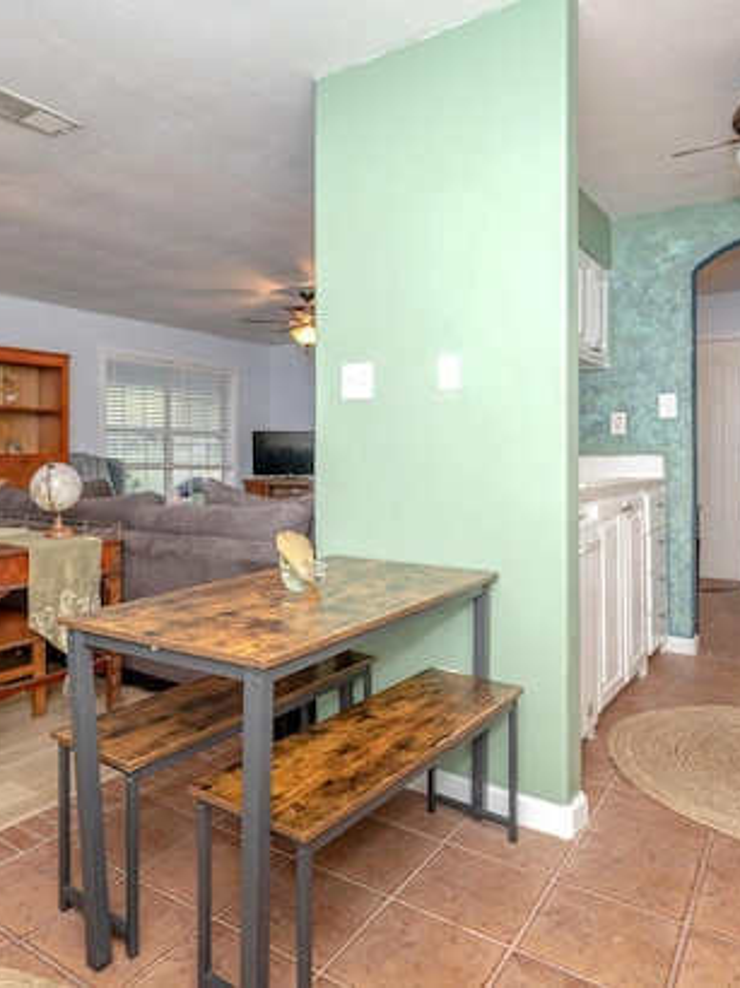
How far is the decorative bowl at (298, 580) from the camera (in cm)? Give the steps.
Edges: (279, 576), (327, 576)
Actual size: about 12.6 cm
Size in pixels = 327 - 279 = 48 px
Focal length: about 710 px
Depth = focal length * actual size / size in pixels = 710 * 12.6 / 48 = 186.4 cm
